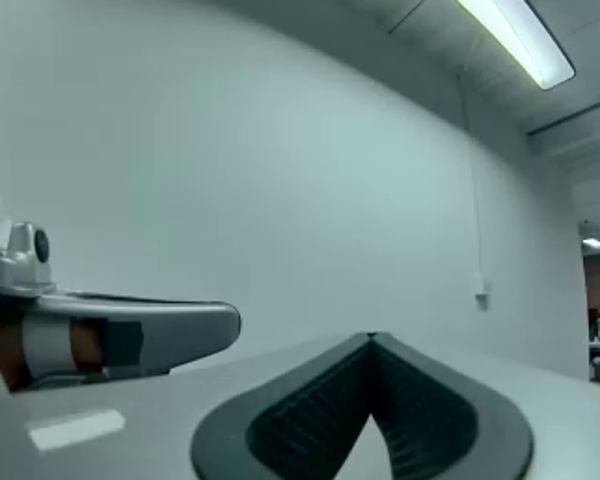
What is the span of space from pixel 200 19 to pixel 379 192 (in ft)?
2.80

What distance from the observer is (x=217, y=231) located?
76.7 centimetres

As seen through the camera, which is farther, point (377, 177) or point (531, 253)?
point (531, 253)

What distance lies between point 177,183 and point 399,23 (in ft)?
3.70

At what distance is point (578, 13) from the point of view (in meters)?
0.57

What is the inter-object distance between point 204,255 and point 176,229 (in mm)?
97

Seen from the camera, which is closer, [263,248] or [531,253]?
[263,248]

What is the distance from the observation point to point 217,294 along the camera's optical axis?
751 millimetres

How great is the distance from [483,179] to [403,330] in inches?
33.13

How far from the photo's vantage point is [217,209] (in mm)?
772

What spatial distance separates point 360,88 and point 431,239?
0.65 m

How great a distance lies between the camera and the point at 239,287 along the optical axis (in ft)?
2.54

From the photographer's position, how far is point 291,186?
843 mm

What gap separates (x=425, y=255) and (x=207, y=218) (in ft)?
2.47

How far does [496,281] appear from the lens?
111.2 cm

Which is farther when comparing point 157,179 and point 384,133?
point 384,133

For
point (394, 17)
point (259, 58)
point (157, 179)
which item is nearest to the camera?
point (157, 179)

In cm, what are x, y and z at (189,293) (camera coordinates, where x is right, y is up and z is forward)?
(-28.3, -13.6, 73.1)

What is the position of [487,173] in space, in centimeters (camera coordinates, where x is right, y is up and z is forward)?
(91.9, 31.6, 116.6)

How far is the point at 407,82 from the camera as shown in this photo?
3.428 feet

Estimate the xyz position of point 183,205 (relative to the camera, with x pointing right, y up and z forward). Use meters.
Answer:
(-0.308, 0.084, 0.745)

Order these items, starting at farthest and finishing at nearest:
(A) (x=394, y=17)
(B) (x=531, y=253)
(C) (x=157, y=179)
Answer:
(B) (x=531, y=253), (A) (x=394, y=17), (C) (x=157, y=179)

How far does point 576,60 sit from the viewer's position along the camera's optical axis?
775 millimetres
